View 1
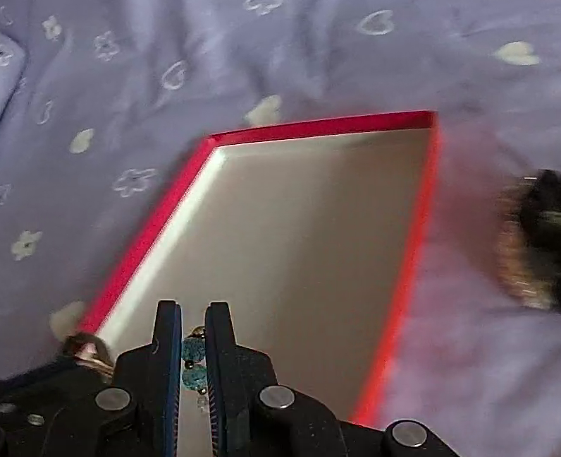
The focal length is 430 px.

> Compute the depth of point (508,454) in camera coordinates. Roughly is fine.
Approx. 159 millimeters
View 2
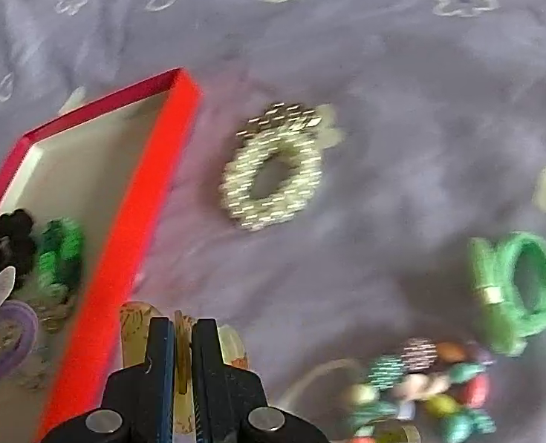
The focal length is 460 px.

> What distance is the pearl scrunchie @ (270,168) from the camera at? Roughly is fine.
Approx. 249 millimeters
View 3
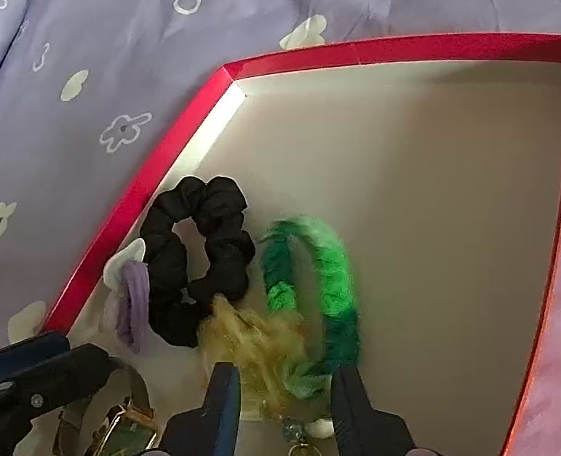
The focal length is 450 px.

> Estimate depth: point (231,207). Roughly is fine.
Approx. 206 millimeters
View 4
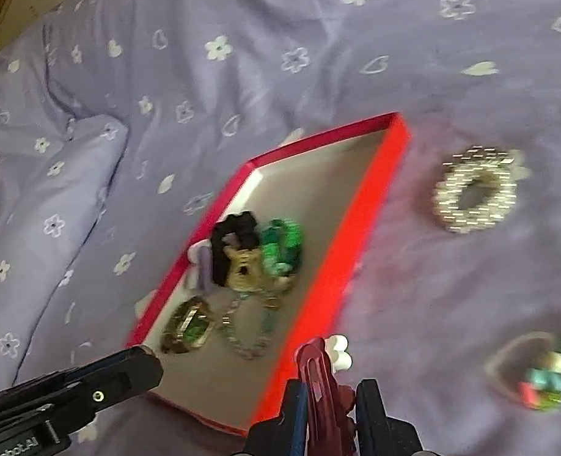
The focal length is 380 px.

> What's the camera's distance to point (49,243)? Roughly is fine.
Approx. 642 millimeters
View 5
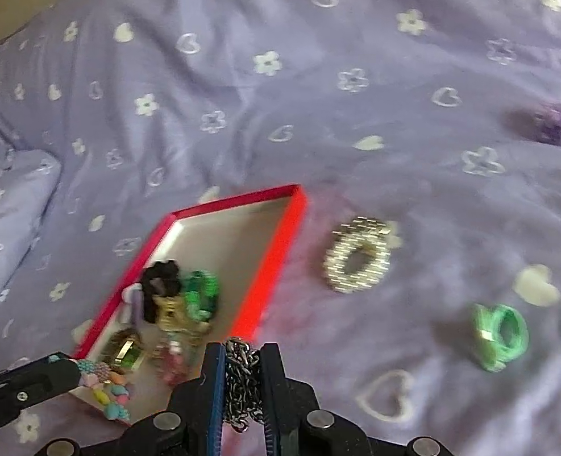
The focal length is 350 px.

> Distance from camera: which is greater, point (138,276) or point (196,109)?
Point (196,109)
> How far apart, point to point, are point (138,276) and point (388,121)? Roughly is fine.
Approx. 384 millimeters
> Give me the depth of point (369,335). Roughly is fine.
Approx. 241 millimeters
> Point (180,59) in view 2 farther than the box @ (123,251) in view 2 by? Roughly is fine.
Approx. 112 millimeters
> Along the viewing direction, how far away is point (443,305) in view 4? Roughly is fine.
Approx. 187 millimeters
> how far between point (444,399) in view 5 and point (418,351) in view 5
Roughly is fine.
Approx. 42 millimeters
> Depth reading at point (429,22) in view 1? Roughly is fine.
Approx. 350 millimeters
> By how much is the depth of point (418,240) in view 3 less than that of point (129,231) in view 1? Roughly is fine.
201 millimeters
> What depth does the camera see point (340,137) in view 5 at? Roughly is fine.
Approx. 442 millimeters
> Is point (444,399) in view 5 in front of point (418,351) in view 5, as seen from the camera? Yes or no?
Yes
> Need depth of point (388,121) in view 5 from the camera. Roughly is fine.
Approx. 432 millimeters
